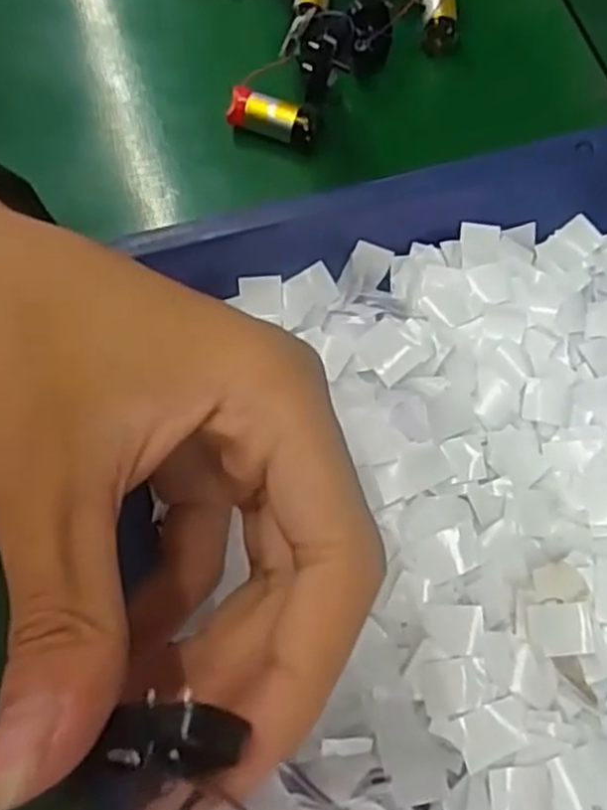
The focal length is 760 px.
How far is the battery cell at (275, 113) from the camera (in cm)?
30.7
